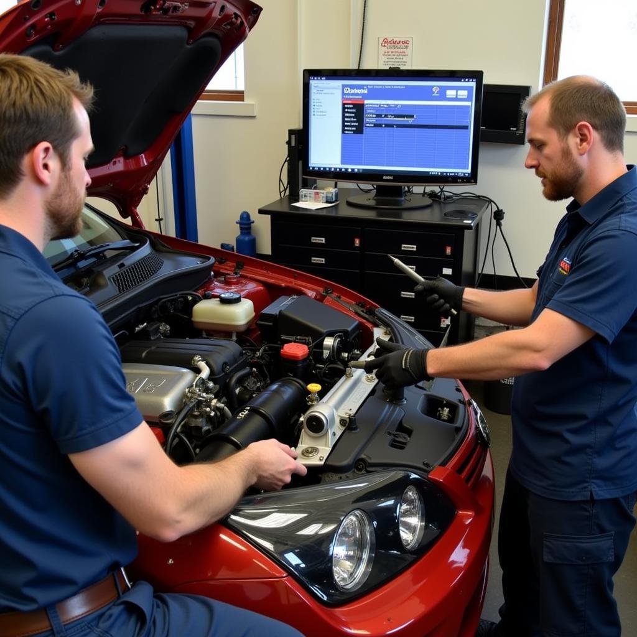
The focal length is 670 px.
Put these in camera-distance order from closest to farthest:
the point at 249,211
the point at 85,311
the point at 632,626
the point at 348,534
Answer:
the point at 85,311
the point at 348,534
the point at 632,626
the point at 249,211

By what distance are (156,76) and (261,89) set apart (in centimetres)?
266

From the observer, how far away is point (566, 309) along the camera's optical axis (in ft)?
4.78

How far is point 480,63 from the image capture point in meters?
3.84

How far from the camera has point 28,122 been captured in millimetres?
1013

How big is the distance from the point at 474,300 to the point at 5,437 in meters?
1.51

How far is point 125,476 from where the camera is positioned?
1.02 metres

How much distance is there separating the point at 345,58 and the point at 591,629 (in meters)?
3.51

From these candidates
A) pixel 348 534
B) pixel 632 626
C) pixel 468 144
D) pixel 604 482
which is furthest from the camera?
pixel 468 144

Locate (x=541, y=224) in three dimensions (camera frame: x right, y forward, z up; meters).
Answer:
(1.34, 4.00, 0.56)

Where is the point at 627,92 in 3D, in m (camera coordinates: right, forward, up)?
(1.76, 3.79, 1.28)

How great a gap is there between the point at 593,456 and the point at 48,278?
49.0 inches

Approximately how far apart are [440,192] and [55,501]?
10.4ft

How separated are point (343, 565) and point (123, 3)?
1351 millimetres

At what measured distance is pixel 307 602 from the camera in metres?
1.20

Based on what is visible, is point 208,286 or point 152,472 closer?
point 152,472

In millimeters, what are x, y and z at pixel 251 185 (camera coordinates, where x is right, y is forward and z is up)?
(-478, 4727, 945)

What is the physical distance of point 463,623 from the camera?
5.12ft

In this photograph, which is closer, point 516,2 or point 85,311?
point 85,311

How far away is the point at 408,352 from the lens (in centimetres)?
169

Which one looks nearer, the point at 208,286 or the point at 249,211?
the point at 208,286

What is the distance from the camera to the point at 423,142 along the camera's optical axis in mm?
3486

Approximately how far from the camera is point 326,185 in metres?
4.21
